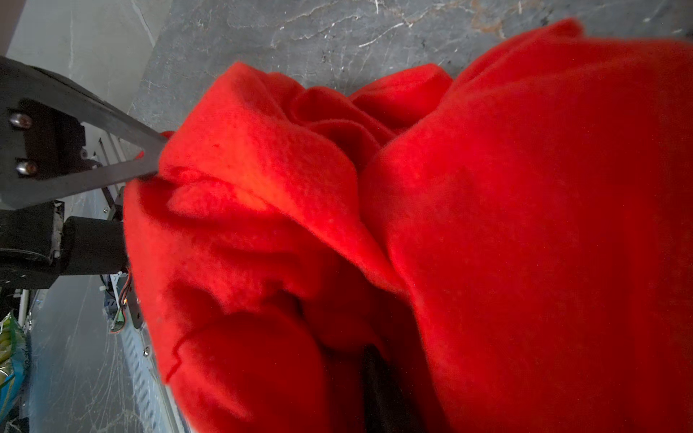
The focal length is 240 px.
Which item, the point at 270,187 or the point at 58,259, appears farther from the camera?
the point at 58,259

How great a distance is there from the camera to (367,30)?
175mm

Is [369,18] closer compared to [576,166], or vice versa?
[576,166]

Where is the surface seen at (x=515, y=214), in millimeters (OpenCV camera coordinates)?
(49, 0, 65)

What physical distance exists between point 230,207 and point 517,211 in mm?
86

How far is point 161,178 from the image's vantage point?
0.346 ft

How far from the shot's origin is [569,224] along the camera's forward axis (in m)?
0.062

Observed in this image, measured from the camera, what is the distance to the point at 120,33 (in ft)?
1.393

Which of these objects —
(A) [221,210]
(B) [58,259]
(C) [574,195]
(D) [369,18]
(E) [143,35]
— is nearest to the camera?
(C) [574,195]

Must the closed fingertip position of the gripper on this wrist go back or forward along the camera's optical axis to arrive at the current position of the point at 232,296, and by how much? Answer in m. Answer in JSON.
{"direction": "back", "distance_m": 0.020}

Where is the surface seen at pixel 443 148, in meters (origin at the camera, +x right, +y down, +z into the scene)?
(0.034, -0.019, 0.075)

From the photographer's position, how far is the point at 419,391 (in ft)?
0.223

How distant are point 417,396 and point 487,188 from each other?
2.33 inches

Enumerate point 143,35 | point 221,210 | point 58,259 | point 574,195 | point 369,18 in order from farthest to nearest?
point 143,35
point 58,259
point 369,18
point 221,210
point 574,195

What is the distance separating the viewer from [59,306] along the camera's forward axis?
46.6cm

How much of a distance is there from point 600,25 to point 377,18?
120 mm

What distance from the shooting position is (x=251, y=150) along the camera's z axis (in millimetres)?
77

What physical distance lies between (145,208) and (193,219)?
22 mm

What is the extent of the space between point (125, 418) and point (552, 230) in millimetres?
418

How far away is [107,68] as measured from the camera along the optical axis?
1.441 ft

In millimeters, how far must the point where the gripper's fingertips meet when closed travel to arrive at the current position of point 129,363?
327

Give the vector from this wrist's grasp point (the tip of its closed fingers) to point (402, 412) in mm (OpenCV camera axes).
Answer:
(18, -4, -33)

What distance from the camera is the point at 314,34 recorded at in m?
0.203

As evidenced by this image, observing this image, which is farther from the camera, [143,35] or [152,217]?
[143,35]

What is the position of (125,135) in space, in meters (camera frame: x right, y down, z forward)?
(-0.124, -0.045, 0.145)

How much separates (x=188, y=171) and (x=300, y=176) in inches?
1.98

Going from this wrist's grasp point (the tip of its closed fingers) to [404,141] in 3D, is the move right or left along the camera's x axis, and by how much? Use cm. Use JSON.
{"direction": "right", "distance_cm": 2.5}
